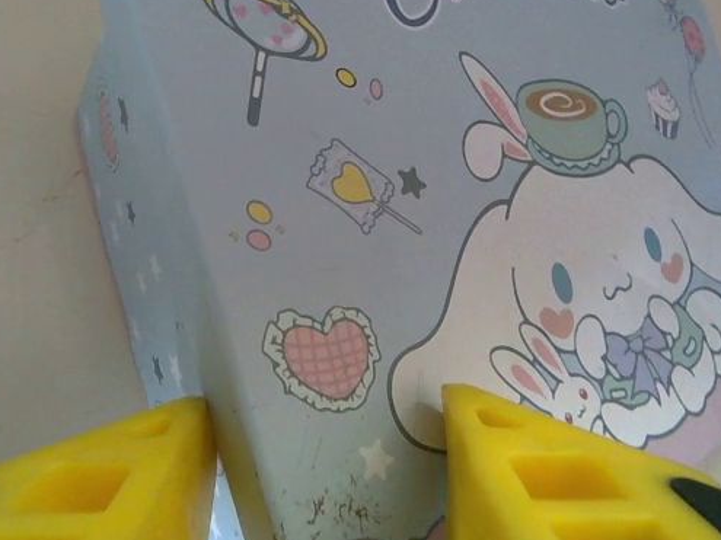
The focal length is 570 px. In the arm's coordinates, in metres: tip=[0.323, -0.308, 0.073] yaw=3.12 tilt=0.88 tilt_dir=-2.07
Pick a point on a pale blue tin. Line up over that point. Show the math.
Pale blue tin: at (427, 155)
Going straight down, the gripper lands at: (321, 421)
Offset right in the image ≈ 0.016 m
Offset up in the image ≈ 0.045 m
Image right, in the arm's axes = (cos(yaw), sin(yaw)) = (cos(3.12), sin(3.12)) = (-1.000, 0.022)
Image up, in the arm's axes = (-sin(yaw), cos(yaw)) = (-0.022, -1.000)
Move = offset right × image right + offset up × image up = 0.016 × (-1.000, 0.022) + 0.045 × (-0.022, -1.000) = (-0.017, -0.045) m
Goal = tip + move = (0.323, -0.308) + (-0.017, -0.045) = (0.306, -0.353) m
Length of the move = √((-0.017)² + (-0.045)²) = 0.048 m
Lined up to begin with (within 0.02 m)? 0.048 ≥ 0.02, so no
